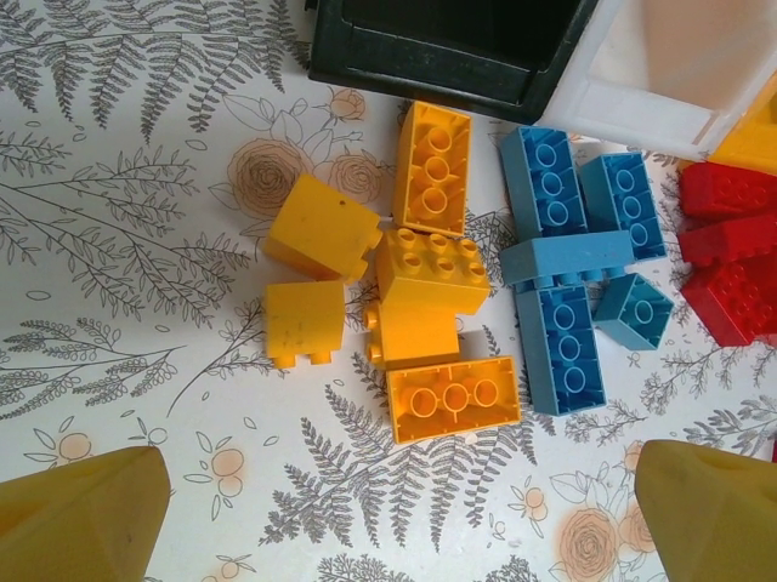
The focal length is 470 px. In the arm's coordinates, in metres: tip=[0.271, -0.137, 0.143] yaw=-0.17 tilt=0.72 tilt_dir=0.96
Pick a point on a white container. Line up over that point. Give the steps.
White container: at (662, 75)
Going straight down, the gripper lands at: (300, 419)
Offset right in the picture ≈ 0.233 m
Offset up in the picture ≈ 0.215 m
Picture right, in the arm's axes = (cos(yaw), sin(yaw)) = (cos(-0.17), sin(-0.17)) = (0.986, -0.169)
Picture up, in the arm's axes = (-sin(yaw), cos(yaw)) = (0.169, 0.986)
Move = offset right · picture right + offset up · picture up = 0.233 · (0.986, -0.169) + 0.215 · (0.169, 0.986) = (0.266, 0.173) m
Target = tip + move = (0.271, -0.137) + (0.266, 0.173) = (0.537, 0.036) m
Distance to move = √(0.266² + 0.173²) = 0.317 m
Lined up before moving (within 0.02 m)? 0.317 ≥ 0.02, so no
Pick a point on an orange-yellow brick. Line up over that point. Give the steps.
Orange-yellow brick: at (322, 233)
Going straight down, the gripper lands at: (300, 419)
Offset right in the picture ≈ 0.002 m
Offset up in the picture ≈ 0.076 m
Picture right, in the arm's axes = (cos(yaw), sin(yaw)) = (cos(-0.17), sin(-0.17)) = (0.986, -0.169)
Picture up, in the arm's axes = (-sin(yaw), cos(yaw)) = (0.169, 0.986)
Move = offset right · picture right + offset up · picture up = 0.002 · (0.986, -0.169) + 0.076 · (0.169, 0.986) = (0.015, 0.075) m
Target = tip + move = (0.271, -0.137) + (0.015, 0.075) = (0.286, -0.062) m
Distance to move = √(0.015² + 0.075²) = 0.076 m
Lined up before moving (within 0.02 m)? 0.076 ≥ 0.02, so no
